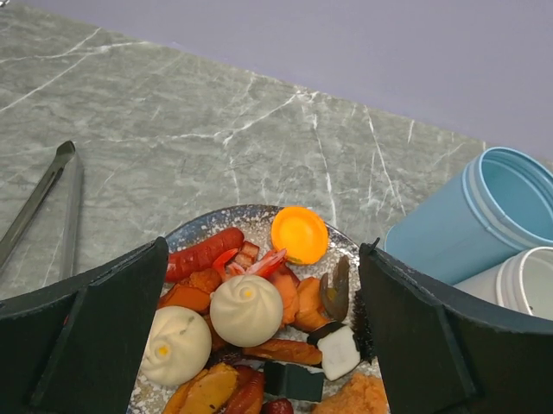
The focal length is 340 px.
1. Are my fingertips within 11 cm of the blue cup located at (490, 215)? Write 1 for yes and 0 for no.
0
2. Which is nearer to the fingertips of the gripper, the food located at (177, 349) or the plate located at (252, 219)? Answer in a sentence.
Among the food located at (177, 349) and the plate located at (252, 219), the end effector's fingertips are closer to the food.
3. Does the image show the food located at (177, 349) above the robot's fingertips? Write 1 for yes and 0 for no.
0.
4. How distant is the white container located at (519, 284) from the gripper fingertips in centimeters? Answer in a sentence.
The white container located at (519, 284) is located 20.9 cm from the end effector's fingertips.
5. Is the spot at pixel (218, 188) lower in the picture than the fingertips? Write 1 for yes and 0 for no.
0.
